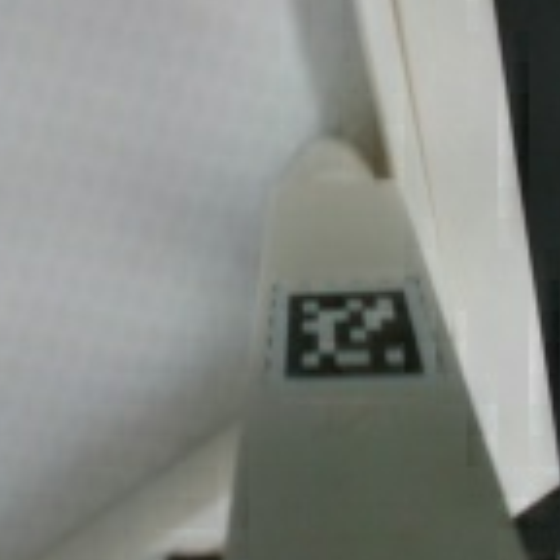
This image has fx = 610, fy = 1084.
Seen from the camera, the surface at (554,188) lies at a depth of 169mm.
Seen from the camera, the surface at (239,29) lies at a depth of 161mm.
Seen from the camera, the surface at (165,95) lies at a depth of 164mm.
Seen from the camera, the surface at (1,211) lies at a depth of 170mm.
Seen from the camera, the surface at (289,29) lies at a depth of 161mm.
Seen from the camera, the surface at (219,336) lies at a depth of 175mm.
